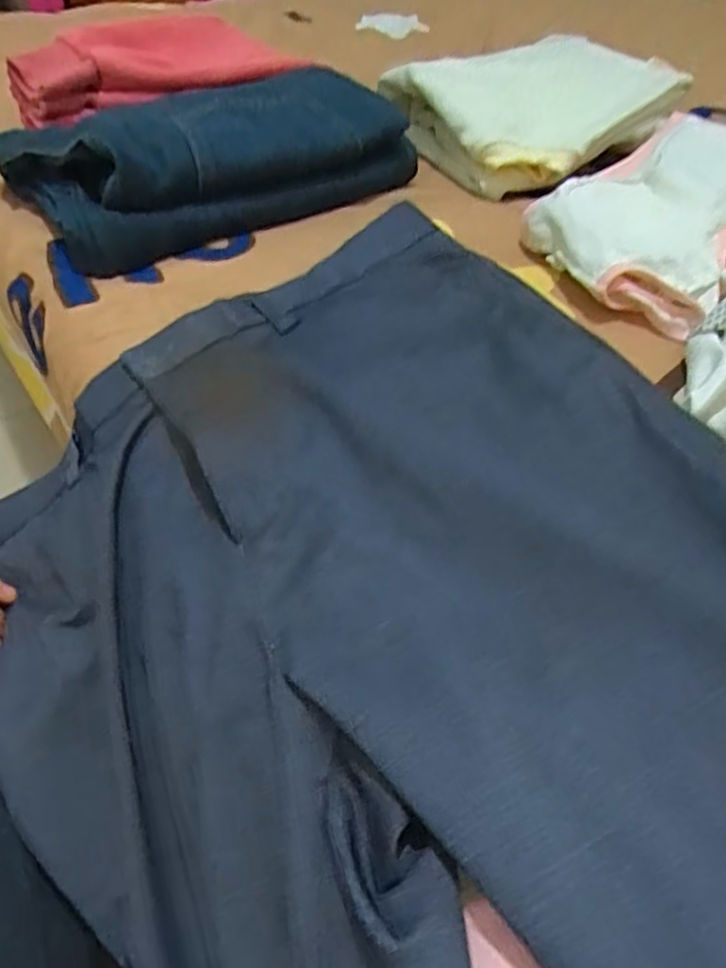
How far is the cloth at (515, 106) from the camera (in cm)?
68.9
